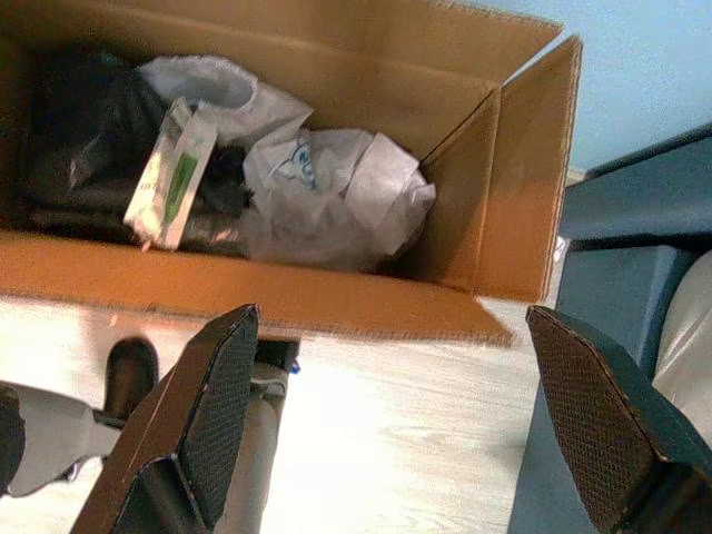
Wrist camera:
Could you estimate how far the flat white-and-green packet near (169, 171) is from the camera (centimetres)? A rough figure will do. Say it as you would aloud. Thirty-eight centimetres
Taking the surface at (191, 233) as the closer one, how much farther is the surface at (505, 492) (centimetres)? A rough figure will do. Say it as you would aloud. Twenty-nine centimetres
Guess how far the surface at (392, 366) is from the lens. Report lengths in centimetres. A rough figure will do. Say it as you would aloud. Seventy centimetres
Would you say the surface at (167, 38) or the surface at (554, 319) is farther from the camera? The surface at (167, 38)
How distant is the flat white-and-green packet near (169, 171) from the surface at (191, 233) (centimetres)? A rough figure will do. Say it as you would aloud. Eight centimetres
